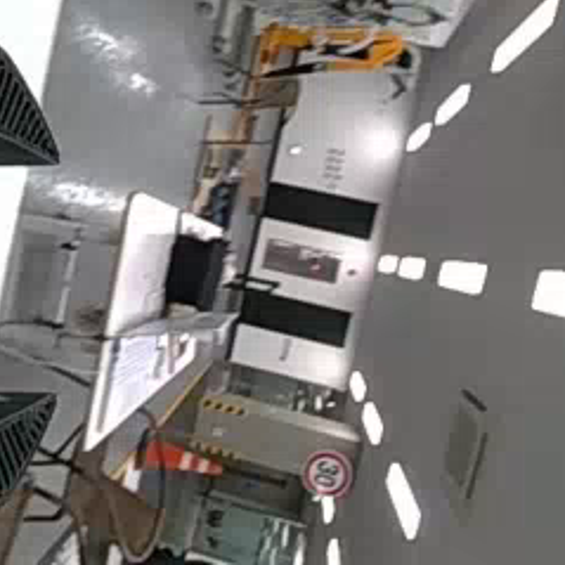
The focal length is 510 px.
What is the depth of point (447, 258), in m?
5.513
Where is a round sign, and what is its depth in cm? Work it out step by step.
Position in the image: (327, 476)
Opposite edges: (303, 475), (353, 475)
Size in the image = 353 - 303 = 50 px
Physical size: about 49.0 cm
Depth = focal length * physical size / size in the image = 510 * 49.0 / 50 = 499.8 cm
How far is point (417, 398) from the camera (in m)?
5.459
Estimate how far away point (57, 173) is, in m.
2.249
